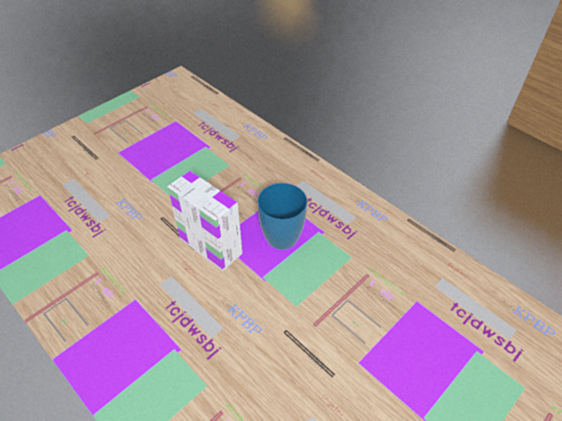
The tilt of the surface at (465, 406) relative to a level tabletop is 0°.
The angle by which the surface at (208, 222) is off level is 90°.
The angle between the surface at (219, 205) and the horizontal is 0°.
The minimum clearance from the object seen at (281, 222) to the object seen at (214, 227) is 3 centimeters.
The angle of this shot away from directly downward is 41°.
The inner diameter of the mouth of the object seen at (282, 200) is 6 centimeters.
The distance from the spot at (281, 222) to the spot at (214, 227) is 9 centimeters.
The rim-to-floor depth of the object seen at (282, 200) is 8 centimeters.
